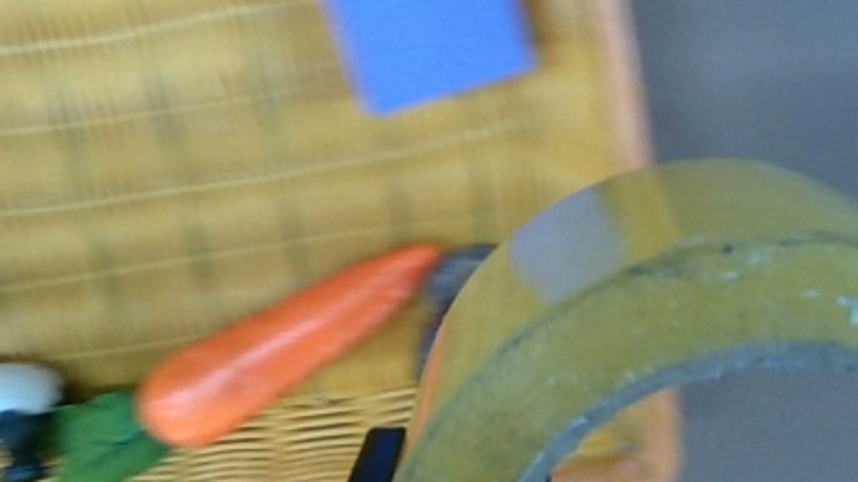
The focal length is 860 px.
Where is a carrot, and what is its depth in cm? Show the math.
Location: (291, 340)
Endpoints: (144, 424), (446, 259)
Size in the image = √((446 − 144)² + (424 − 259)²) = 344 px
Physical size ≈ 14.4 cm
Depth = focal length × physical size ÷ size in the image = 860 × 14.4 ÷ 344 = 36.0 cm
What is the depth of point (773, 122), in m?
0.38
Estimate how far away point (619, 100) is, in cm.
30.4
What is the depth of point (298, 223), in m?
0.38
